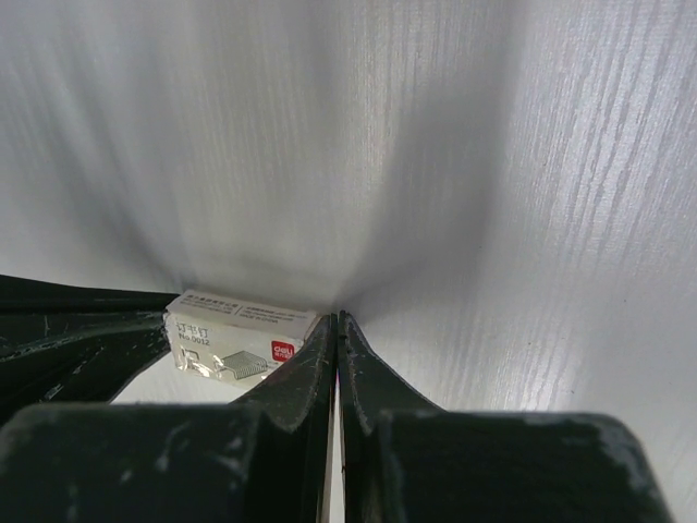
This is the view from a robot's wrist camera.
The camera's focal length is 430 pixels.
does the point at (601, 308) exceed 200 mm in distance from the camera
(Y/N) N
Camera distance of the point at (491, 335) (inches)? roughly 5.3 in
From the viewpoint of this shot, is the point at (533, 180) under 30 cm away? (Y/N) Y
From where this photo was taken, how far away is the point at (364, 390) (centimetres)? roughly 8.2 cm
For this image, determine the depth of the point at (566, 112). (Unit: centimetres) roughly 9.9 cm
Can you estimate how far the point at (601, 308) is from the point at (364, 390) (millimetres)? roughly 79 mm
